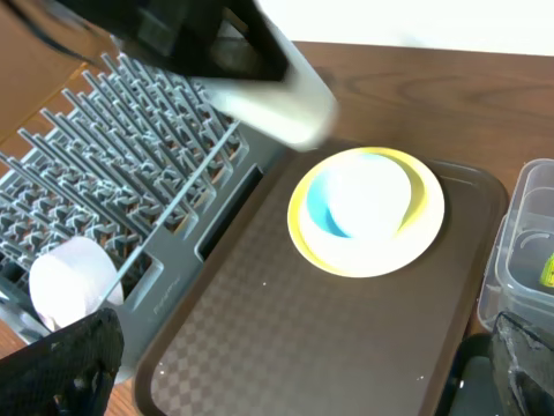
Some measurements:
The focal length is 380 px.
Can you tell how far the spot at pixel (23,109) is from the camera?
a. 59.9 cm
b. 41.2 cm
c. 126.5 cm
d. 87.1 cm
d. 87.1 cm
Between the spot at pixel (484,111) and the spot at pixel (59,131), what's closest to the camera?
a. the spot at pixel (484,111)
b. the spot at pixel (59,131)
a. the spot at pixel (484,111)
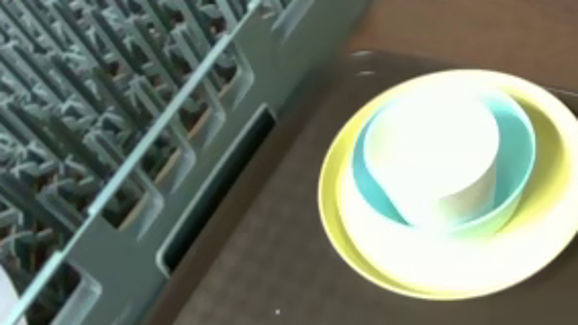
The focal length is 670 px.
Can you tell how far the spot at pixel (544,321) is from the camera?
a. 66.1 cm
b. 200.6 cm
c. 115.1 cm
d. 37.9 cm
d. 37.9 cm
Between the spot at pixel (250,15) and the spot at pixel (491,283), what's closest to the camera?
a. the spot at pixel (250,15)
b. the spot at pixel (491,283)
b. the spot at pixel (491,283)
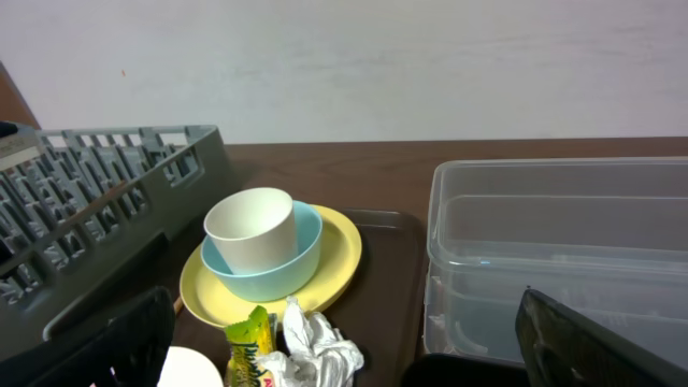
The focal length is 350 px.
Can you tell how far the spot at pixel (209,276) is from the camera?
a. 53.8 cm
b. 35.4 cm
b. 35.4 cm
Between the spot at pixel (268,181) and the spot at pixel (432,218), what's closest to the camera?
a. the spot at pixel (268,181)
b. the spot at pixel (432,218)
b. the spot at pixel (432,218)
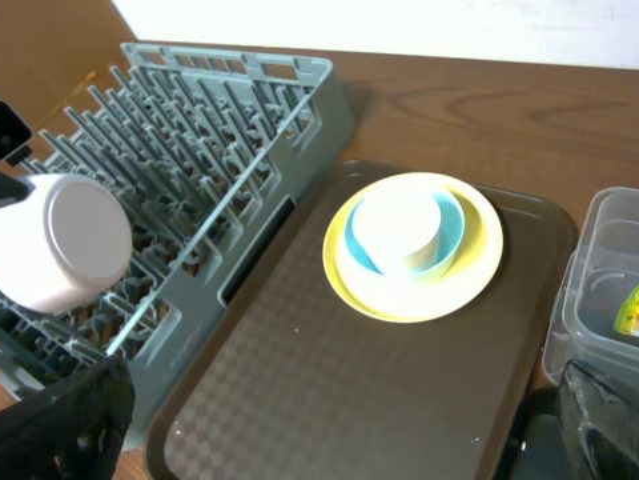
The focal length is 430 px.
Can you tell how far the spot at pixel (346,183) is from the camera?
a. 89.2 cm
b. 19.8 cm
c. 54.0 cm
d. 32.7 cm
c. 54.0 cm
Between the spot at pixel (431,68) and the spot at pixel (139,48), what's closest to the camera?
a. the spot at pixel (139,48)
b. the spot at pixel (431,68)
b. the spot at pixel (431,68)
